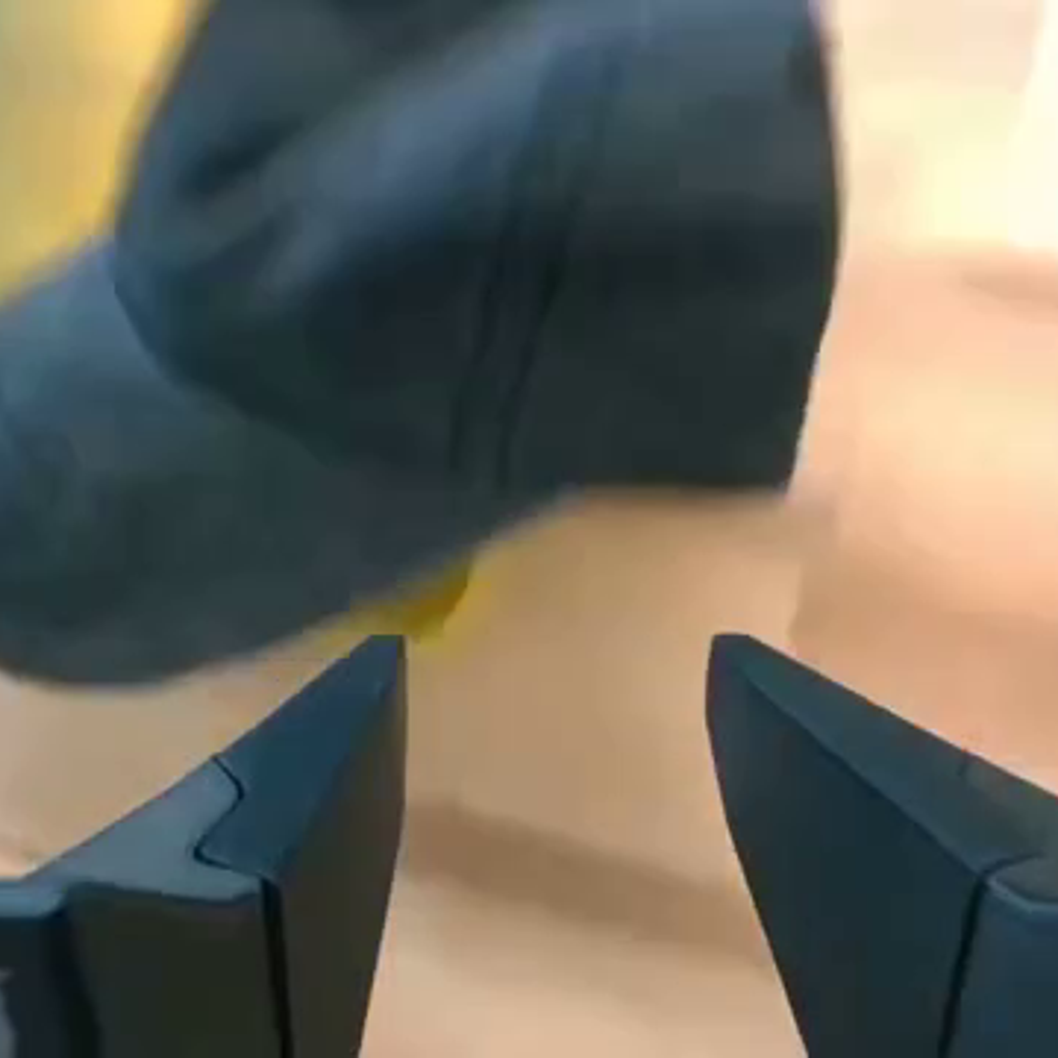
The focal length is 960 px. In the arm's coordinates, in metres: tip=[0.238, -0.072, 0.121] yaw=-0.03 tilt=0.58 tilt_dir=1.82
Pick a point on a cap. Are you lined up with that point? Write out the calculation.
Cap: at (407, 327)
Where the gripper would land: (628, 710)
Offset right in the picture ≈ -0.020 m
Offset up in the picture ≈ 0.043 m
Picture right, in the arm's axes = (cos(yaw), sin(yaw)) = (cos(-0.03), sin(-0.03)) = (1.000, -0.030)
Picture up, in the arm's axes = (-sin(yaw), cos(yaw)) = (0.030, 1.000)
Move = offset right × picture right + offset up × picture up = -0.020 × (1.000, -0.030) + 0.043 × (0.030, 1.000) = (-0.019, 0.044) m
Target = tip + move = (0.238, -0.072) + (-0.019, 0.044) = (0.219, -0.028) m
Length of the move = √((-0.019)² + 0.044²) = 0.048 m
Lined up (within 0.02 m)? 0.048 ≥ 0.02, so no
